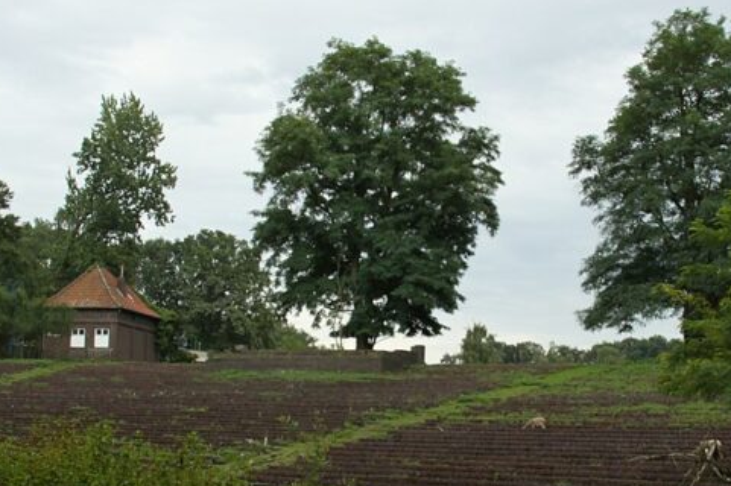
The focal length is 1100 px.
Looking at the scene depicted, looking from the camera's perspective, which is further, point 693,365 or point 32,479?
point 693,365

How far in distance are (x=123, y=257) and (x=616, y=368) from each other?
41.8 metres

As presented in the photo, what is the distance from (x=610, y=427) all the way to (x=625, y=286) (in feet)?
75.2

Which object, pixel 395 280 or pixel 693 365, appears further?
pixel 395 280

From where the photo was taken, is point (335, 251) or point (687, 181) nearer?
point (687, 181)

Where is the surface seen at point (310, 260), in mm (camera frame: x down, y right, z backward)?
(1008, -3015, -61623)

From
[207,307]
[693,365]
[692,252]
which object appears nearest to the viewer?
[693,365]

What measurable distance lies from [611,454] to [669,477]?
341 cm

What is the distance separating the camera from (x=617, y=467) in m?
25.2

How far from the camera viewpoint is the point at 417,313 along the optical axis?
60.9 m

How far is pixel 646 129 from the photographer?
55.3 metres

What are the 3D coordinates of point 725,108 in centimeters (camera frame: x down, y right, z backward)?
(-652, 1749, -5301)

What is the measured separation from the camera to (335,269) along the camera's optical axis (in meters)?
62.3

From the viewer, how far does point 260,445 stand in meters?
31.5

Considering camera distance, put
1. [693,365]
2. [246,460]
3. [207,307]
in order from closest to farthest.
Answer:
1. [246,460]
2. [693,365]
3. [207,307]

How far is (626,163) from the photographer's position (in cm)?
5559

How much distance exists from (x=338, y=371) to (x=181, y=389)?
34.0ft

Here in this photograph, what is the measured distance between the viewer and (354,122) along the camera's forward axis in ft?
204

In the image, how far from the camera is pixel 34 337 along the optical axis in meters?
66.8

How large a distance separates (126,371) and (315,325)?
1094 centimetres

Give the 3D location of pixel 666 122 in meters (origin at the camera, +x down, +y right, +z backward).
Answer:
(-6.01, 15.01, -54.53)

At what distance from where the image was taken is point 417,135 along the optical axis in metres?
62.9

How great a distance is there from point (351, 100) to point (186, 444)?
50451mm
